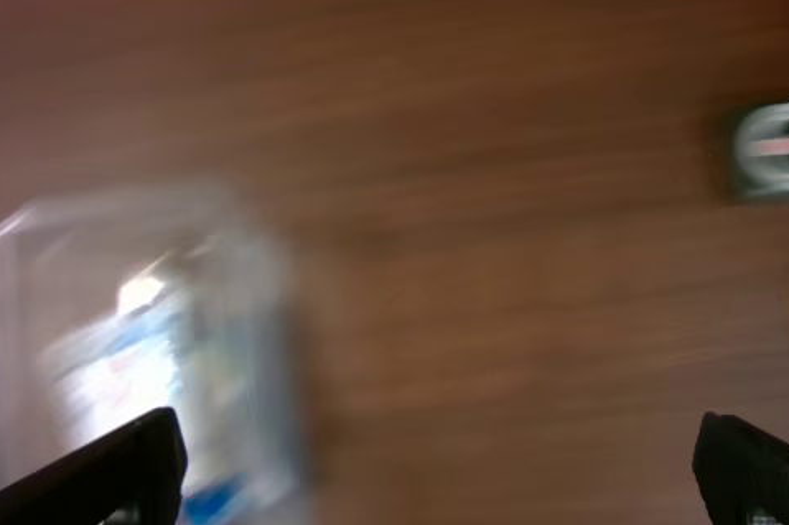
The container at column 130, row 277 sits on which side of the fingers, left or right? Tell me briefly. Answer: Pretty sure it's left.
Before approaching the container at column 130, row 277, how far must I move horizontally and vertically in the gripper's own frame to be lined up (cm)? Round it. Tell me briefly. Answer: You'd move 23 cm to the left and 11 cm down.
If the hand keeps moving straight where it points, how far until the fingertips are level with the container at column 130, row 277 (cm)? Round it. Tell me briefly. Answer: Close to 26 cm.
